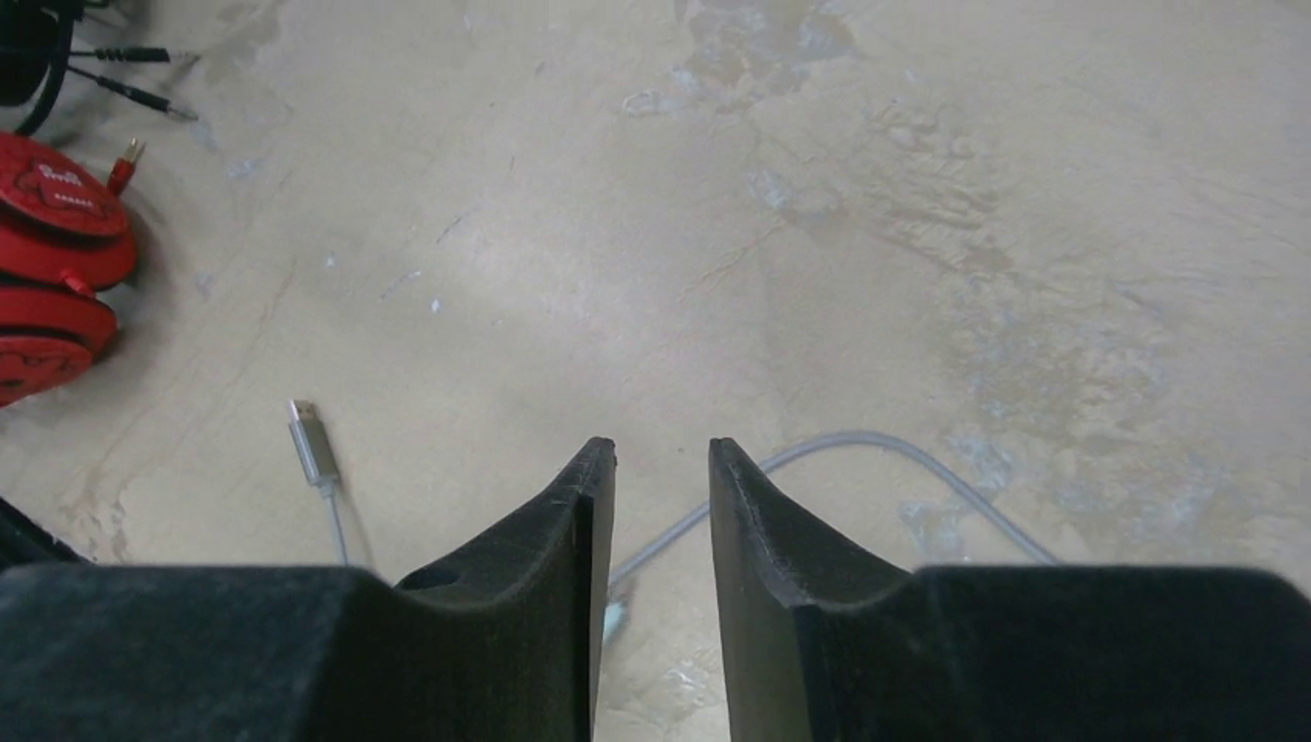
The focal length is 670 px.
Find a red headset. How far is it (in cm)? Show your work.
Pixel: (65, 235)
Endpoints: (70, 159), (70, 381)
Apparent size = 381 − 159 = 222 px
True size ≈ 12.2 cm
Distance from the camera = focal length × true size / apparent size = 670 × 12.2 / 222 = 36.8 cm
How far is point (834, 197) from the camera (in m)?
0.317
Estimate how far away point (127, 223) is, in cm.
37.5
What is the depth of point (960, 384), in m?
0.300
